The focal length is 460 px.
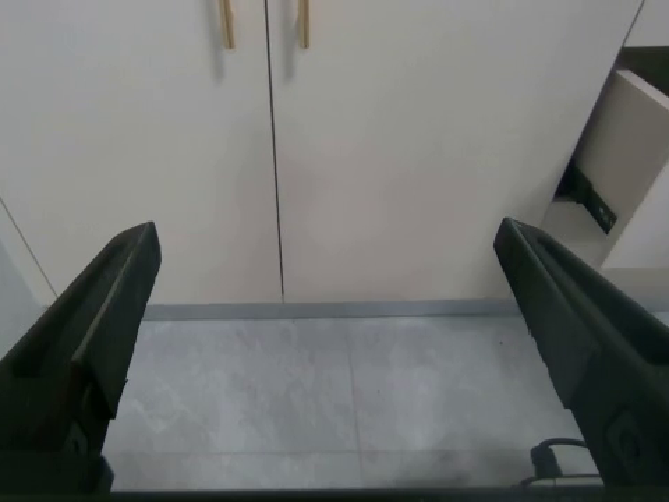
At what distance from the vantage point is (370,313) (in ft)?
2.95

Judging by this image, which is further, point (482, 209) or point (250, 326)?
point (250, 326)

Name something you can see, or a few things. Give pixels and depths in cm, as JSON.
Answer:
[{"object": "cabinet doors", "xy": [264, 140], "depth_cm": 57.2}]

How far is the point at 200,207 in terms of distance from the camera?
634 millimetres

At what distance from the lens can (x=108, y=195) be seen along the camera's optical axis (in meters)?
0.60

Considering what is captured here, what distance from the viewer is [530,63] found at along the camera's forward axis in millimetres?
535

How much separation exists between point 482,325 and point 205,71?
0.69m

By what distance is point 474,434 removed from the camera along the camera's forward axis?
29.70 inches

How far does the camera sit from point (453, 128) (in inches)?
23.06

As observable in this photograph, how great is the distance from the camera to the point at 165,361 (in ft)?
2.62

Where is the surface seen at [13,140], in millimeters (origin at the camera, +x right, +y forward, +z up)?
(-408, 531, 141)

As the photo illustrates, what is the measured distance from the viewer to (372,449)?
72.3 cm

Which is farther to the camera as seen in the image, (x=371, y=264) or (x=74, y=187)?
(x=371, y=264)

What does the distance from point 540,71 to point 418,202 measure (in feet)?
0.72

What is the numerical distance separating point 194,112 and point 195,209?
0.502ft

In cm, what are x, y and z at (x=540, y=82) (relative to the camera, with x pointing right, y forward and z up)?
(24.3, 55.4, 20.0)

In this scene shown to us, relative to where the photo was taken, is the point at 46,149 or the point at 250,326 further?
the point at 250,326

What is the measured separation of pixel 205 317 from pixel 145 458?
27.3 centimetres
